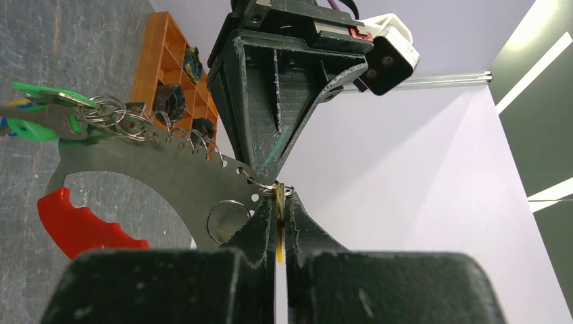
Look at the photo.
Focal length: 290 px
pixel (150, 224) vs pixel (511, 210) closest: pixel (150, 224)
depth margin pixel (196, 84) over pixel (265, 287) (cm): 71.5
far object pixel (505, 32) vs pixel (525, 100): pixel (525, 100)
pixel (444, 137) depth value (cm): 89.6
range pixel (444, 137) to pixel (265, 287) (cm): 98.4
